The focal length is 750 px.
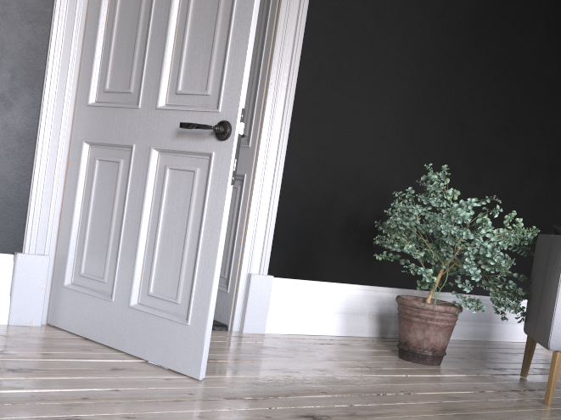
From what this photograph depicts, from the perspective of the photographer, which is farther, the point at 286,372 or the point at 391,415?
the point at 286,372

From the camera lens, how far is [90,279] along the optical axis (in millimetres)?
3460

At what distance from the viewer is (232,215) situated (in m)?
4.47

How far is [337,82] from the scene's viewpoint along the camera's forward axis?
14.8 ft

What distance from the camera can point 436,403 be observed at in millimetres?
3174

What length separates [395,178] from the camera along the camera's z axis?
191 inches

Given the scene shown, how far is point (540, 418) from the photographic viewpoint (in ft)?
10.4

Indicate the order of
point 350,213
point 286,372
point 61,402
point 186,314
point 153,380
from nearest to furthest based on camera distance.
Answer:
point 61,402 → point 153,380 → point 186,314 → point 286,372 → point 350,213

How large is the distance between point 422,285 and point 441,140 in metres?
1.15

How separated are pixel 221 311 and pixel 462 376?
1411 millimetres

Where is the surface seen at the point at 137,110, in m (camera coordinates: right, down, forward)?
(-0.62, -0.43, 3.32)

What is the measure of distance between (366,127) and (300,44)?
27.5 inches

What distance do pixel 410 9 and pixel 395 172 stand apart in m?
1.01

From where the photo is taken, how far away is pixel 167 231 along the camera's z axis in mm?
3157

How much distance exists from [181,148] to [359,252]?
1.92 meters

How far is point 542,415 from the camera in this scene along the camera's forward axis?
325cm

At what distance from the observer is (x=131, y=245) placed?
3267mm

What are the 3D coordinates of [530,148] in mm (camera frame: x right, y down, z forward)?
(1846, -454, 5587)

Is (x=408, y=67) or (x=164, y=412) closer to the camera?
(x=164, y=412)

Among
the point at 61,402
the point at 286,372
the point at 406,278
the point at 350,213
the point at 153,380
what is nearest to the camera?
the point at 61,402

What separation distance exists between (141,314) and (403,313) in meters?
1.58

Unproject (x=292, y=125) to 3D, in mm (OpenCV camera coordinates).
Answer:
(68, -482, 4348)

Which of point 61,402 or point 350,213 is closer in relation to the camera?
point 61,402
